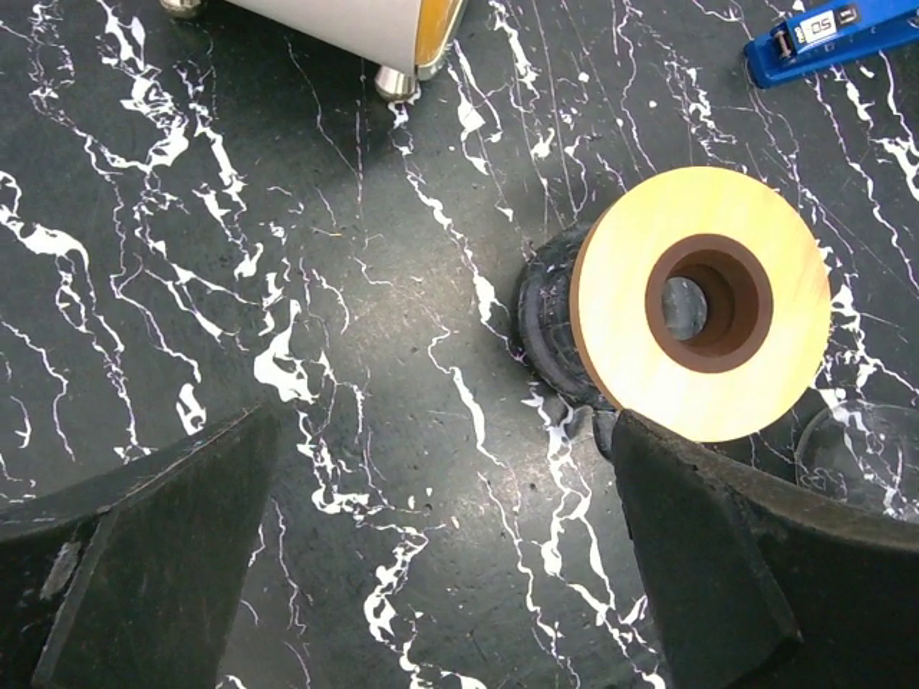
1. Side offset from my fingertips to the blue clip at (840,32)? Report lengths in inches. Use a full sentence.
Laterally, the blue clip at (840,32) lies away from the gripper tips by 9 inches to the right.
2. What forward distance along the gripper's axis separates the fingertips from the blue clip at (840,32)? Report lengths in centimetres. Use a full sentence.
The blue clip at (840,32) lies ahead of the gripper tips, along the gripper axis, by 29 centimetres.
